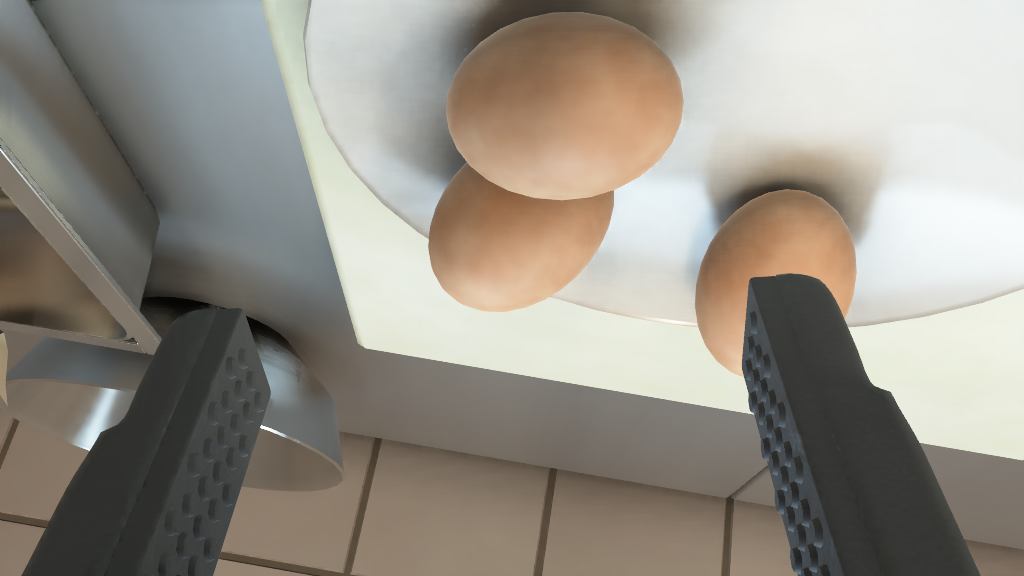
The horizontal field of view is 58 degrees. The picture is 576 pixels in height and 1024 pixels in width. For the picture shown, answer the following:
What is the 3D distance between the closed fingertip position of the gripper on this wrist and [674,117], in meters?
0.085

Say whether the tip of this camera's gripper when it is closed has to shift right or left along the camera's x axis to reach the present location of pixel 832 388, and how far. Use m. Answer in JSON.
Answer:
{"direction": "right", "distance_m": 0.038}

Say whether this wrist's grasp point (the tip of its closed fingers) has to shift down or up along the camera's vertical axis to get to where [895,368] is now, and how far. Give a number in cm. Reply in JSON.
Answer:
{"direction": "down", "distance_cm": 2.5}

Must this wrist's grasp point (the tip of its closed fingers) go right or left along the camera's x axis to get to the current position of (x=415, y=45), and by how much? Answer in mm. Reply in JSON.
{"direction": "left", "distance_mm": 20}

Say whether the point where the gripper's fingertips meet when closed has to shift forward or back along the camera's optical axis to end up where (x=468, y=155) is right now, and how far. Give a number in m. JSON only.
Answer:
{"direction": "forward", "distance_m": 0.075}

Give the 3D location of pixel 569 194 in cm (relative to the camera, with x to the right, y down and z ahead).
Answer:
(1.3, -2.1, 20.2)

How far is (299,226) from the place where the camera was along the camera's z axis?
41.2cm

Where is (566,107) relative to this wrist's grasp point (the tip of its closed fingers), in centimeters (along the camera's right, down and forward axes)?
(1.3, -4.3, 5.5)

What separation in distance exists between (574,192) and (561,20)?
0.119ft

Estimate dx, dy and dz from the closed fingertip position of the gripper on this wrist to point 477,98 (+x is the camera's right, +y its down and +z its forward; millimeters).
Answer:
(-5, -47, 65)

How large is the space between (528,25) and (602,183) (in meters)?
0.037

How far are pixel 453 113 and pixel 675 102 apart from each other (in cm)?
4.9

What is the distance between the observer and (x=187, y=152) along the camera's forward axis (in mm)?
369

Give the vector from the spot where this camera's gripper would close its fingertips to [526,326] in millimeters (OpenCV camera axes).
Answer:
(8, 9, 253)

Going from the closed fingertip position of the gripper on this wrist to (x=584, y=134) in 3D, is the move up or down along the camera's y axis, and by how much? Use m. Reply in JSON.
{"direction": "up", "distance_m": 0.038}

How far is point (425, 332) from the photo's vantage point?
40.8 cm

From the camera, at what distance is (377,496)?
0.713 m

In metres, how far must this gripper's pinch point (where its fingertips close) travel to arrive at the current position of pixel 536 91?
0.074

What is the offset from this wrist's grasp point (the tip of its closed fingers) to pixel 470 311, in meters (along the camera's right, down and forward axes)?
(-0.015, 0.003, 0.248)

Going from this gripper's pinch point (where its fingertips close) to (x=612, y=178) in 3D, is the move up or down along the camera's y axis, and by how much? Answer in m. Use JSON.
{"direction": "up", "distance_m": 0.030}
